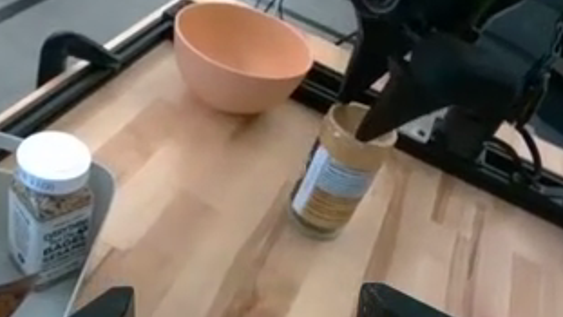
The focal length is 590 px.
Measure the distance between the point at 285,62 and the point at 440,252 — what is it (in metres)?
0.26

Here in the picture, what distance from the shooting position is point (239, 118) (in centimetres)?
64.0

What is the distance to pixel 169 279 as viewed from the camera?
0.44 metres

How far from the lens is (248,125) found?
0.64 metres

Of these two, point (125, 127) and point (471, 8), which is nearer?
point (471, 8)

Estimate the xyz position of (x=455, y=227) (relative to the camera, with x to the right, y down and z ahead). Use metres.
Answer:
(0.173, 0.071, 0.619)

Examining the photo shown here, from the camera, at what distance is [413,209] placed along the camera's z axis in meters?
0.62

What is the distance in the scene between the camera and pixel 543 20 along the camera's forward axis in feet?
1.25

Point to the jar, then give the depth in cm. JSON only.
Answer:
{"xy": [333, 189], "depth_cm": 49.8}

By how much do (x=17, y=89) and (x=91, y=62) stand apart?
1490mm

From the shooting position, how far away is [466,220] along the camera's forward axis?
63.5 cm

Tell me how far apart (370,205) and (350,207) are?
0.288 feet

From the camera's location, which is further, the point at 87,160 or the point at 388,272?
the point at 388,272

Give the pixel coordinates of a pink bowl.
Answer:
(243, 55)

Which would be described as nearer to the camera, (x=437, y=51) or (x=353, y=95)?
(x=437, y=51)

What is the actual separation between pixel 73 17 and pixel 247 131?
6.597ft

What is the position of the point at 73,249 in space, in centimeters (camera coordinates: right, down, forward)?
(-14.4, 6.2, 38.7)

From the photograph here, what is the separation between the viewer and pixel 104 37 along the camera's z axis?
2.32m

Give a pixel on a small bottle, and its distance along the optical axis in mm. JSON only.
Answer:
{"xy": [55, 201], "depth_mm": 343}

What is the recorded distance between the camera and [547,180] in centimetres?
70.6
